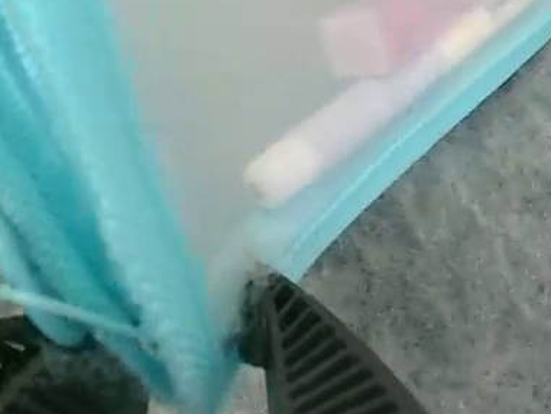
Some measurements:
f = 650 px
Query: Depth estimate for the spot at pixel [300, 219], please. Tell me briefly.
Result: Close to 0.169 metres.
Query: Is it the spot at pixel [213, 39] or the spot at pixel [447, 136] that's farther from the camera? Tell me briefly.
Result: The spot at pixel [447, 136] is further away.
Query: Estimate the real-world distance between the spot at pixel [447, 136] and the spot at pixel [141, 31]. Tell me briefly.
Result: Looks like 0.108 metres.
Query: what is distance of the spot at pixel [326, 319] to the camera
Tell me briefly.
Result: 0.116 metres, roughly.
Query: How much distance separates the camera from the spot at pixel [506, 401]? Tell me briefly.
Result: 0.219 metres or so.
